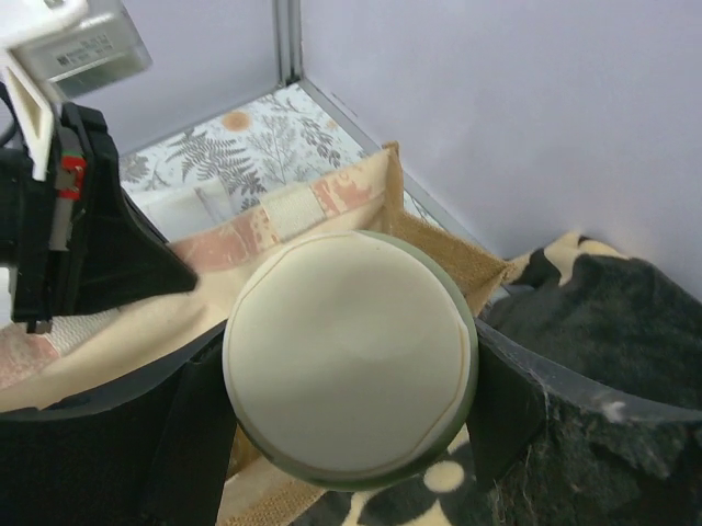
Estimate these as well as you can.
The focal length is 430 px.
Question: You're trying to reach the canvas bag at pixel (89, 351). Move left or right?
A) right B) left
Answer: B)

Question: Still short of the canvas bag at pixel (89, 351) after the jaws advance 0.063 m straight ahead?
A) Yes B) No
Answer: B)

